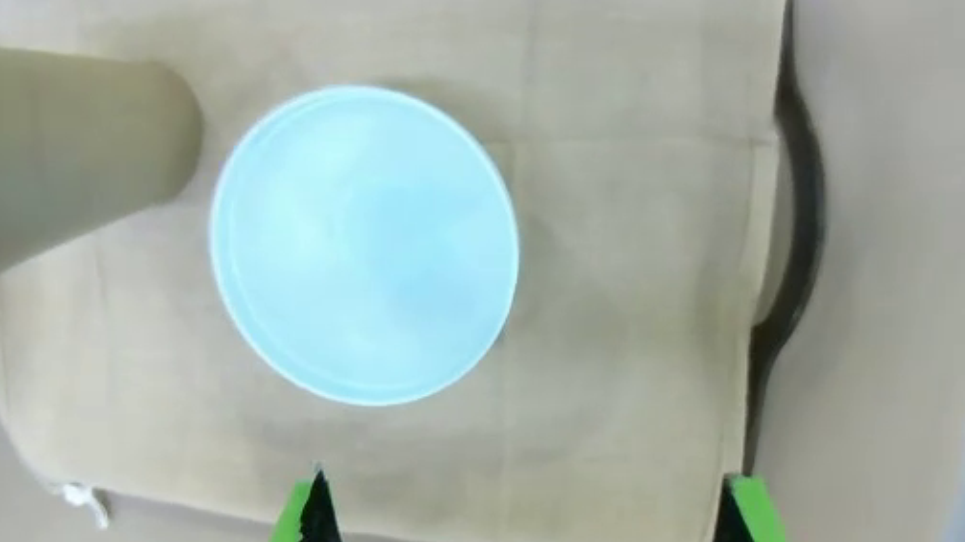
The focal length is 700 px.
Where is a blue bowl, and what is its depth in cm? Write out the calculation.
Location: (366, 248)
Edges: (364, 87), (364, 405)
Apparent size = 405 - 87 = 318 px
Real size ~ 11.4 cm
Distance from the camera = focal length * real size / apparent size = 700 * 11.4 / 318 = 25.1 cm
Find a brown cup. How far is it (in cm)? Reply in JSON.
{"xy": [31, 169], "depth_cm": 17.1}
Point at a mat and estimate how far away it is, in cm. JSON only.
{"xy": [644, 75], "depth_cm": 25.7}
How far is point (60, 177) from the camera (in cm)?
18.7
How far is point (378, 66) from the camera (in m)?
0.267
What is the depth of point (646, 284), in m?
0.279
